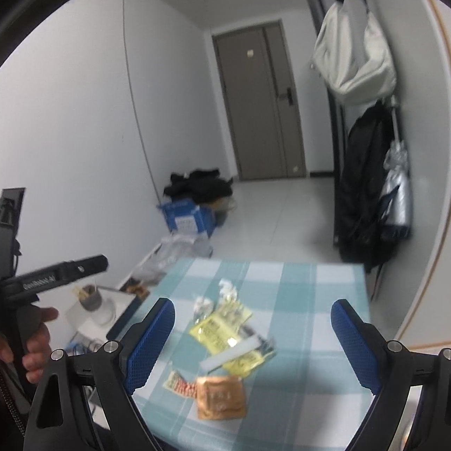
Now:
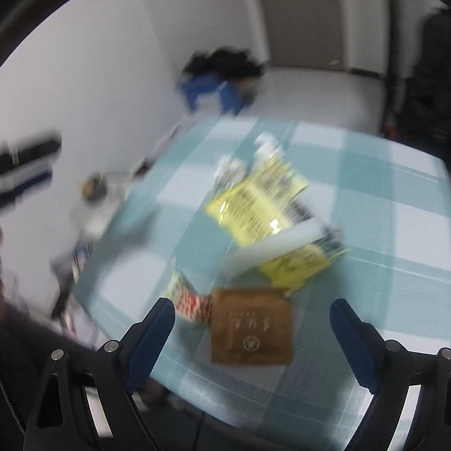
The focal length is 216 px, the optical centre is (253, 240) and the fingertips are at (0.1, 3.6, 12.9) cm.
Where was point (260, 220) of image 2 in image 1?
[223, 338]
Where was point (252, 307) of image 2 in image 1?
[220, 386]
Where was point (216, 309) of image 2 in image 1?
[199, 388]
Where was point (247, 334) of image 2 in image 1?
[218, 401]
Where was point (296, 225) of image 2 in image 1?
[244, 340]
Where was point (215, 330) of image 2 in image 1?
[199, 400]
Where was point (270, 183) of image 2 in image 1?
[228, 315]
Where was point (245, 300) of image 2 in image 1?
[216, 382]
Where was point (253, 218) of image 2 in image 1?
[219, 337]
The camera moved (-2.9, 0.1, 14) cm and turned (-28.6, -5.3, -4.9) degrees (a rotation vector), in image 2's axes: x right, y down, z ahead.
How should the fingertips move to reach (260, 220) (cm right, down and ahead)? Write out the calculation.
In image 1: (223, 338)
Lens distortion: too large to triangulate
Depth by eye ≈ 20.4 cm
Right of the camera = (x - centre x) · depth / focal length = (260 - 253) · 20.4 / 216 = 0.7 cm
Down from the camera = (y - centre y) · depth / focal length = (220 - 240) · 20.4 / 216 = -1.9 cm
Offset = (right, down, depth) - fingertips = (0.7, -1.9, 20.4) - (0.1, 3.6, 12.9) = (0.6, -5.5, 7.5) cm
Between the fingers? no
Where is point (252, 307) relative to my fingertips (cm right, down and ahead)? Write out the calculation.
In image 1: (220, 386)
Lens distortion: too large to triangulate
Depth by eye ≈ 16.1 cm
Right of the camera = (x - centre x) · depth / focal length = (252 - 253) · 16.1 / 216 = -0.1 cm
Down from the camera = (y - centre y) · depth / focal length = (307 - 240) · 16.1 / 216 = 5.0 cm
Offset = (right, down, depth) - fingertips = (-0.1, 5.0, 16.1) - (0.1, 3.6, 12.9) = (-0.2, 1.4, 3.2) cm
Between the fingers? no
